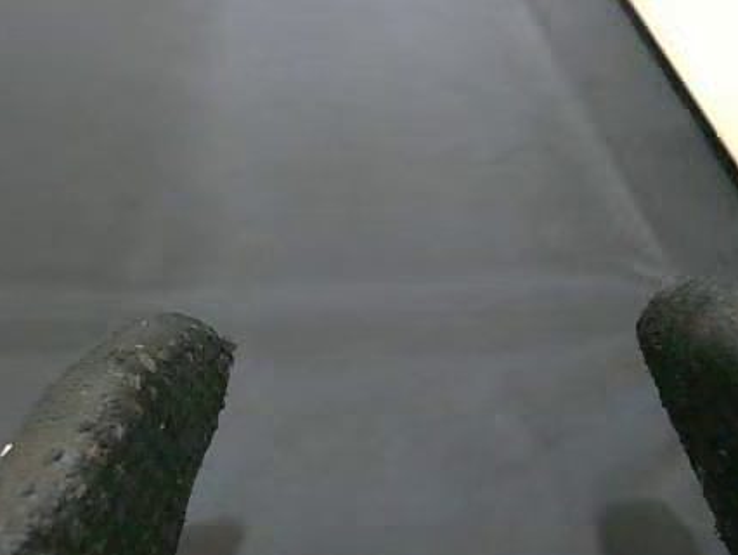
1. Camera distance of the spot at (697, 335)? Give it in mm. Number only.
82
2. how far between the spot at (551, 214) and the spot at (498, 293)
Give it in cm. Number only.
4
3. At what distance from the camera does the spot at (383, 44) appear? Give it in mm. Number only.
300
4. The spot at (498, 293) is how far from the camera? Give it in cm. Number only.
20
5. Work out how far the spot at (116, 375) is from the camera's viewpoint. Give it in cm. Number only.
7
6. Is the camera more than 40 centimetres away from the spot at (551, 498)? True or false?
False
